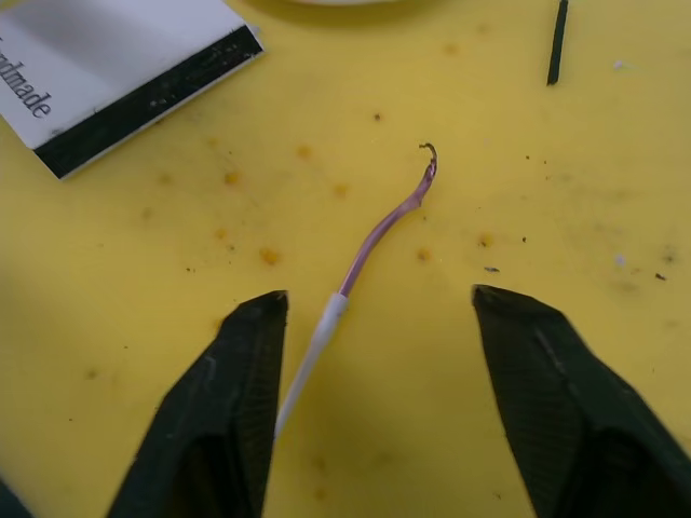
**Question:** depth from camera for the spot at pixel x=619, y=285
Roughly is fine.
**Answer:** ~13 centimetres.

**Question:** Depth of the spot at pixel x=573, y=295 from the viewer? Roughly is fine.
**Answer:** ~13 centimetres.

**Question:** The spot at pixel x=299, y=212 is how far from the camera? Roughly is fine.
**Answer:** ~13 centimetres.

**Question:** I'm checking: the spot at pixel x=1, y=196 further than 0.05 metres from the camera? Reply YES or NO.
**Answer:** YES.

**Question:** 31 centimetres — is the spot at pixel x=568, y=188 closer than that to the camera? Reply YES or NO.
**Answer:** YES.

